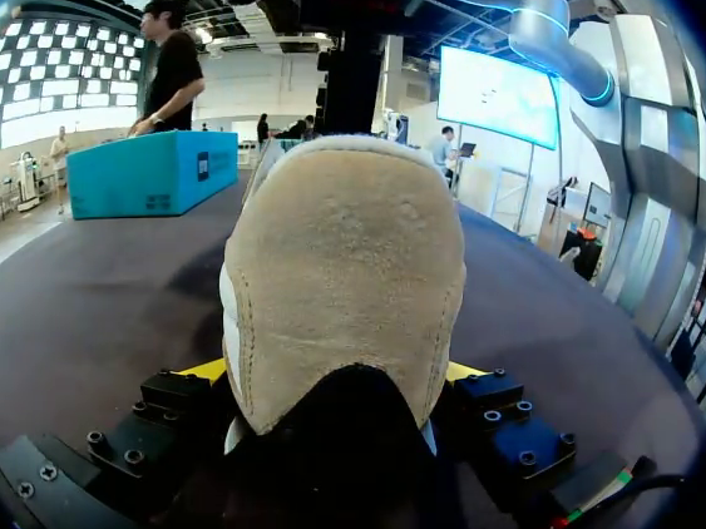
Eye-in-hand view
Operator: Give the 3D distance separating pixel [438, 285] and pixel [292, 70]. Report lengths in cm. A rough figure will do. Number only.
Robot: 720
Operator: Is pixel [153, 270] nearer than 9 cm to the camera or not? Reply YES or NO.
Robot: NO
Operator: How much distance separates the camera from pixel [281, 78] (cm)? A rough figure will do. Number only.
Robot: 525
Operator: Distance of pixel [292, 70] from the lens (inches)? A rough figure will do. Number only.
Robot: 205
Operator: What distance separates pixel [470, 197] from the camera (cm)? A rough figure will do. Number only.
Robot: 386
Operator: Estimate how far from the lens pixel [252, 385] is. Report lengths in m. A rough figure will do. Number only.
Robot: 0.07
